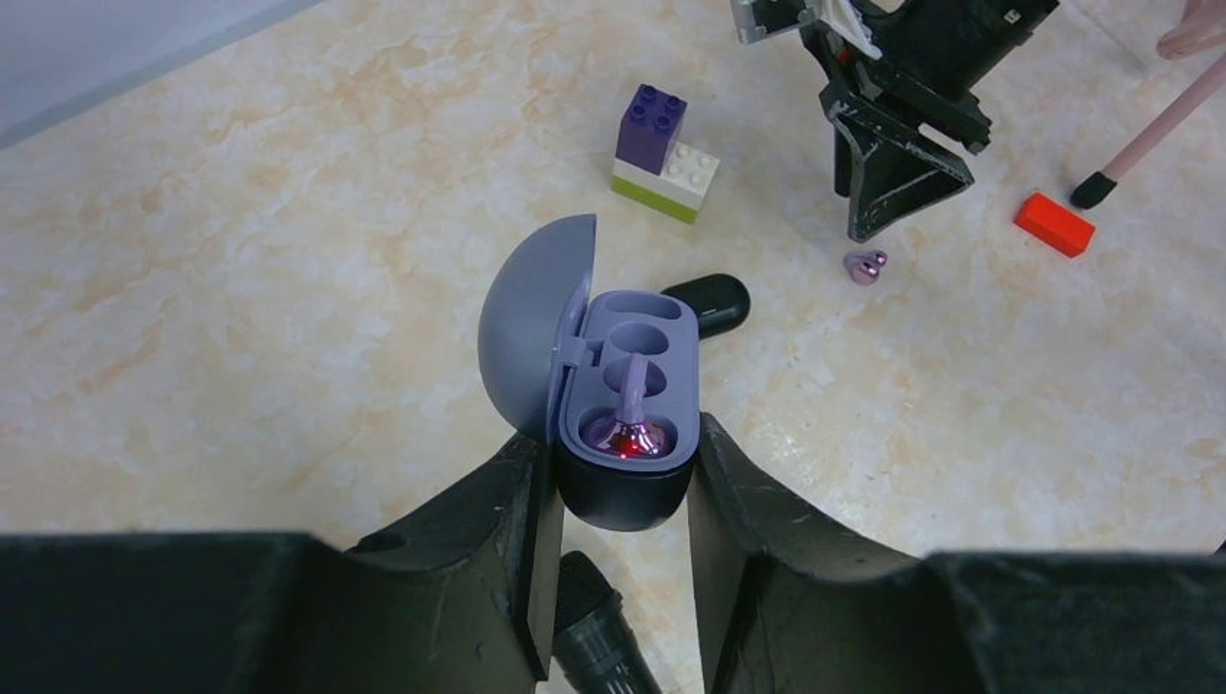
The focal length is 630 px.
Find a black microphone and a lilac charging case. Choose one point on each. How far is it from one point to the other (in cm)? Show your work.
Black microphone: pixel (597, 654), depth ≈ 31.1 cm
Lilac charging case: pixel (560, 343), depth ≈ 12.4 cm
Difference in the image plane ≈ 15.5 cm
Depth difference = 31.1 - 12.4 = 18.7 cm
Distance = √(difference in the image plane² + depth difference²) = √(15.5² + 18.7²) = 24.3 cm
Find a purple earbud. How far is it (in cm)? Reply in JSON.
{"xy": [866, 260], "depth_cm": 43.5}
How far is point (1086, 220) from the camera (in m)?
0.460
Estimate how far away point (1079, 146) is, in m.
0.501
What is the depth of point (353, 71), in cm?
46.1
